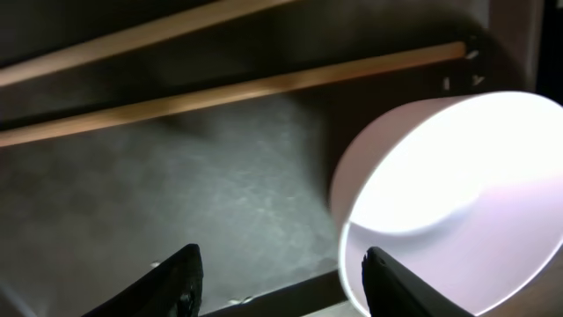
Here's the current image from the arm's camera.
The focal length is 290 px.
Query: Determine whether the white bowl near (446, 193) is positioned to the right of the gripper in the frame. Answer yes or no.
Result: yes
Query: In the approach direction, what's the distance between the fingertips and the white bowl? A rough figure will do.
Result: 7 centimeters
